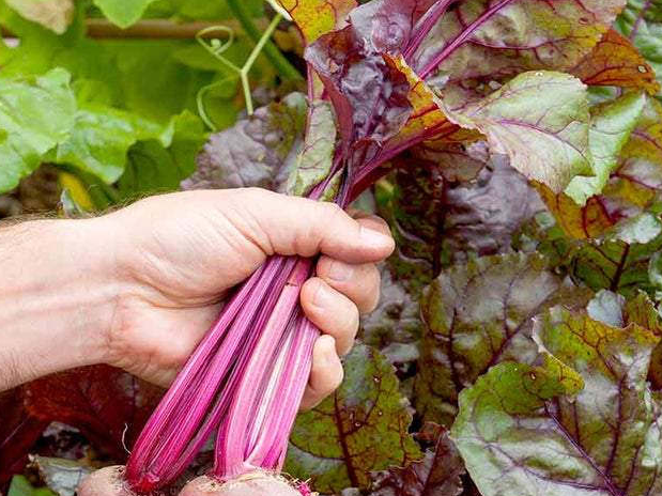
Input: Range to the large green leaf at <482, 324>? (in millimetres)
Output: about 806 millimetres
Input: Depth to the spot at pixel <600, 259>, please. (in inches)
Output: about 32.9 inches
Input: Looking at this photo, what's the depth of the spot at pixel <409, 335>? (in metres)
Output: about 0.863 metres
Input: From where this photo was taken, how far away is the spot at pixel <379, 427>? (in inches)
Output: about 31.1 inches
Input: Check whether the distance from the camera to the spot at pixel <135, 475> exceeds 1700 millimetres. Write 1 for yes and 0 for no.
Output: 0
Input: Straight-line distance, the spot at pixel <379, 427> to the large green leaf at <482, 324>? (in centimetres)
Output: about 8.0 centimetres
